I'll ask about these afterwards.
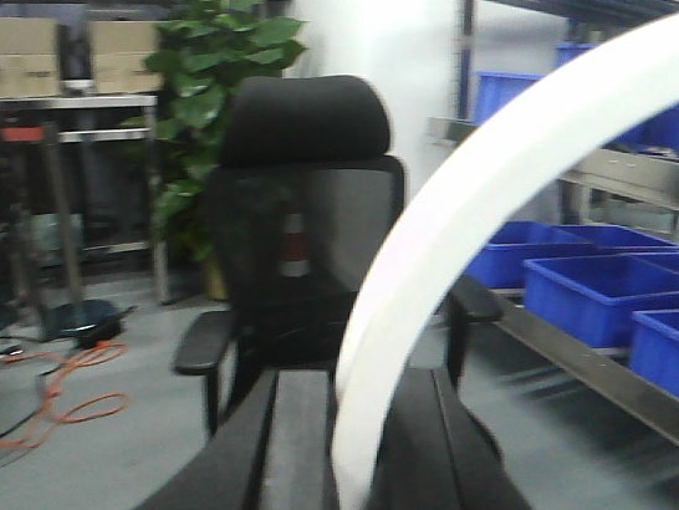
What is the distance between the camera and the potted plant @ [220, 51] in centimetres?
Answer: 245 cm.
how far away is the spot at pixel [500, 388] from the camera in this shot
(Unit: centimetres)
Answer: 213 cm from the camera.
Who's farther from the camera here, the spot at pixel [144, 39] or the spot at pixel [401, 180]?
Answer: The farther one is the spot at pixel [144, 39].
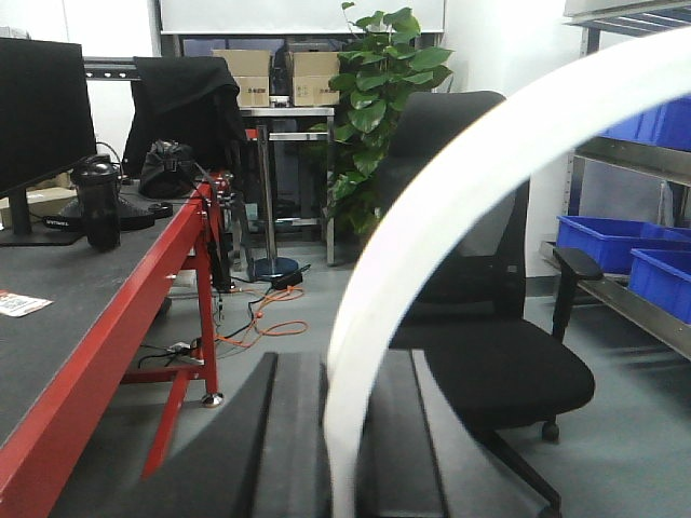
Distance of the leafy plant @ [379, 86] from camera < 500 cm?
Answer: Yes.
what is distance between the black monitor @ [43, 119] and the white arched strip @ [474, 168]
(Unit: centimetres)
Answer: 141 cm
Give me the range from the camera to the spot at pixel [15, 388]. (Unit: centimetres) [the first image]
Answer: It's roughly 214 cm from the lens.
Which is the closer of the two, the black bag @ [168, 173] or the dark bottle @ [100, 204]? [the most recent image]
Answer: The closer one is the dark bottle.
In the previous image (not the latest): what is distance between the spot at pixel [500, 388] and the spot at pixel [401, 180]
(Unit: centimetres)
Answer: Best guess: 100 cm.
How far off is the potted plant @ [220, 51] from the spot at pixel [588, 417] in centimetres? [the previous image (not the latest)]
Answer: About 191 cm.
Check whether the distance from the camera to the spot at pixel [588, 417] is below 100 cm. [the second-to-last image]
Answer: No.
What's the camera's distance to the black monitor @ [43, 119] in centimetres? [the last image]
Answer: 127 cm or so.
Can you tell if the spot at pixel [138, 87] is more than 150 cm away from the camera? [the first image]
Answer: Yes.
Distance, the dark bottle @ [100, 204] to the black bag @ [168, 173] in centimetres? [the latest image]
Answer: That's roughly 50 cm.
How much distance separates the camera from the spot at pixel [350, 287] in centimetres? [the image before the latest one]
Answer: Roughly 146 cm from the viewpoint.
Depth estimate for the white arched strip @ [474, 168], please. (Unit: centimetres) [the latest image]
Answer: The camera is 7 cm from the white arched strip @ [474, 168].
